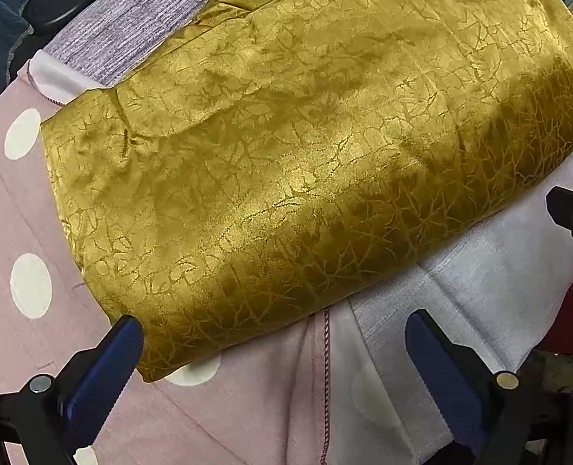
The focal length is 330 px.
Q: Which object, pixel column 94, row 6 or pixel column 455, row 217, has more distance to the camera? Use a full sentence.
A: Out of pixel column 94, row 6 and pixel column 455, row 217, the one further from the camera is pixel column 94, row 6.
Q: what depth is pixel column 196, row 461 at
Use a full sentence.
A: From the lens, pixel column 196, row 461 is about 252 millimetres away.
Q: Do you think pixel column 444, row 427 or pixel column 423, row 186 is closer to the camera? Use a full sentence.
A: Comparing pixel column 444, row 427 with pixel column 423, row 186, the nearer to the camera is pixel column 423, row 186.
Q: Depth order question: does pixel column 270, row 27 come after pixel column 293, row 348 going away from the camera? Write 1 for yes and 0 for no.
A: 0
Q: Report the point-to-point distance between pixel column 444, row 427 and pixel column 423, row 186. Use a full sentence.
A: The vector from pixel column 444, row 427 to pixel column 423, row 186 has a length of 236 millimetres.
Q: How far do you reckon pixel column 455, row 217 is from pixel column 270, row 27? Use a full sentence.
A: Taking depth into account, pixel column 455, row 217 and pixel column 270, row 27 are 199 millimetres apart.
